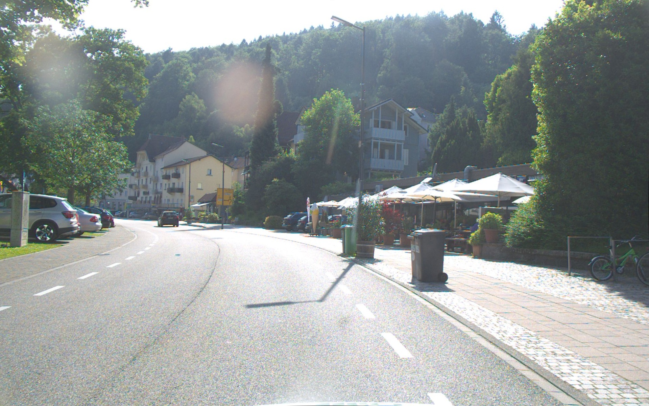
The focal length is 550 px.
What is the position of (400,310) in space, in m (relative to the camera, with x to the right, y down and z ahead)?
(1.06, 1.58, 8.17)

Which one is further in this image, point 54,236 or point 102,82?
point 102,82

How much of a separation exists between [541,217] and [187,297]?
10932 mm

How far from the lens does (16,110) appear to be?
63.1 meters

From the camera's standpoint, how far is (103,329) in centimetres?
667

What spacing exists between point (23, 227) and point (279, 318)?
1283 centimetres

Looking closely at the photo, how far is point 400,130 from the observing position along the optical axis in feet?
207

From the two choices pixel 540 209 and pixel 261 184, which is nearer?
pixel 540 209

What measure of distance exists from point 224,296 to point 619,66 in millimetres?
11288

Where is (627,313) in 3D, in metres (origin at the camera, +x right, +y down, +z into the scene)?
(4.37, 1.59, 8.03)

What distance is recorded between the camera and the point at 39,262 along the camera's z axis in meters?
13.6

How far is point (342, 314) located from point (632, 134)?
10.1 metres

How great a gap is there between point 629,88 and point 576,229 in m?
3.79

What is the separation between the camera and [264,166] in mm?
60168

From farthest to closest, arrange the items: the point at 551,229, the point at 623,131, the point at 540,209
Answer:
the point at 540,209
the point at 551,229
the point at 623,131

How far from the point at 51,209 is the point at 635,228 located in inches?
746

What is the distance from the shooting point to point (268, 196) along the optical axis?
56.6m

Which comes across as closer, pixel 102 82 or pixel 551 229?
pixel 551 229

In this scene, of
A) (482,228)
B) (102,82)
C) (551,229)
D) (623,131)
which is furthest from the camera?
(102,82)

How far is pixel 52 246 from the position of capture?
18.1 metres

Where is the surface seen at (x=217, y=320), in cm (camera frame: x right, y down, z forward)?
(-149, 153, 723)

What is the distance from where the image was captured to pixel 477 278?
11.9m

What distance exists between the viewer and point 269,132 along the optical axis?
69.0m
